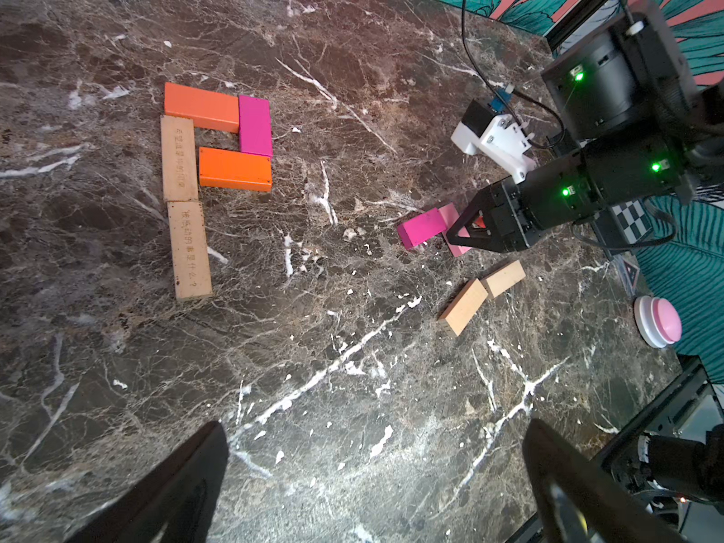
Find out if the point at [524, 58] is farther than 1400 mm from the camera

No.

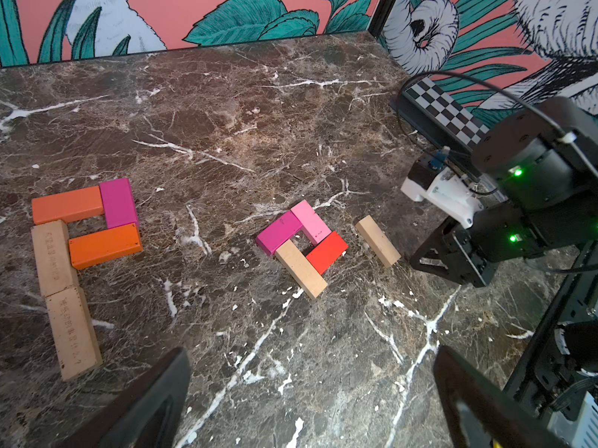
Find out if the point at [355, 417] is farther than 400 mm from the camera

No.

